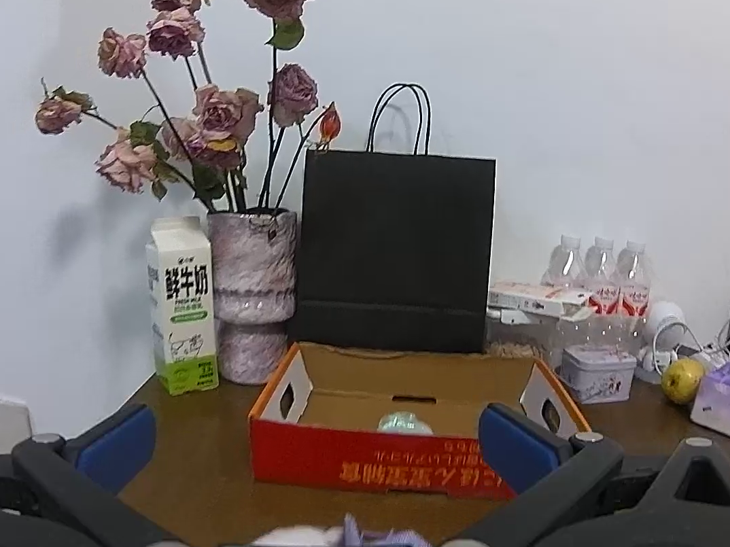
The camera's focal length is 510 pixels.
> What is the depth of the cardboard box located at (x=333, y=438) relative to the vase located at (x=253, y=248), as seen from the camera: farther or closer?
Closer
> In terms of width, is the vase located at (x=253, y=248) smaller than 24 cm?
Yes
> In the image, should the vase located at (x=253, y=248) move up or down to reach the cardboard box located at (x=333, y=438)?
Down
> For horizontal centring in the photo, must the vase located at (x=253, y=248) travel left or right?
Right
